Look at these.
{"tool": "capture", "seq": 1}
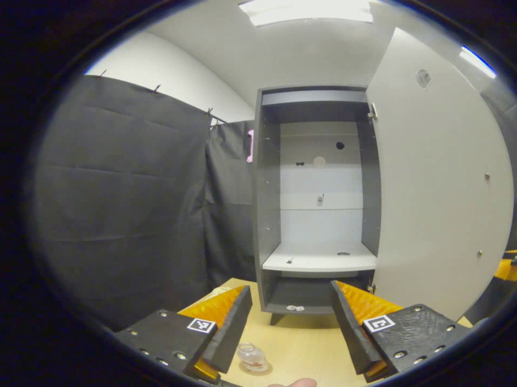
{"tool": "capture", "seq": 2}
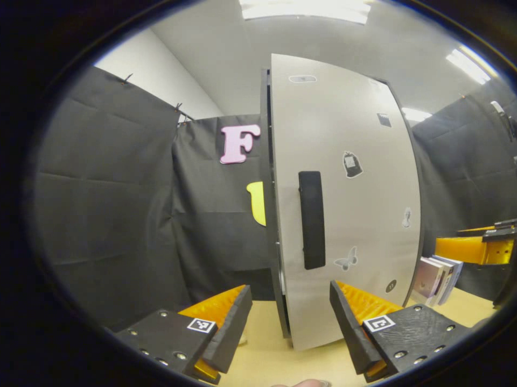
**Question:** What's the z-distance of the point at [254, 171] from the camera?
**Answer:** approximately 840 mm

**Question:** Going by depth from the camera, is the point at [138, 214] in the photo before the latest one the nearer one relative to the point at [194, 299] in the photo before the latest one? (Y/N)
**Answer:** Y

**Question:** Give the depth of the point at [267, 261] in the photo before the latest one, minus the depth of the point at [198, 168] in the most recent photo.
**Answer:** -430 mm

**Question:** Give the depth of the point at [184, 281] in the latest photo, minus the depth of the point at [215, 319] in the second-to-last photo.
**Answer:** 644 mm

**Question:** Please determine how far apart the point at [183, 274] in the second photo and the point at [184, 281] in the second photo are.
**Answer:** approximately 47 mm

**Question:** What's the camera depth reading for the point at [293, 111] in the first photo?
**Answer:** approximately 488 mm

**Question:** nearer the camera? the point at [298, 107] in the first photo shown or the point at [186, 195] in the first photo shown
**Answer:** the point at [298, 107] in the first photo shown

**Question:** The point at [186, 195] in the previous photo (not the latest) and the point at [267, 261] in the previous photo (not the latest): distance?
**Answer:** approximately 708 mm

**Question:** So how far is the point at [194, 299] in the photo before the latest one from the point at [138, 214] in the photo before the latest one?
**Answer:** approximately 648 mm

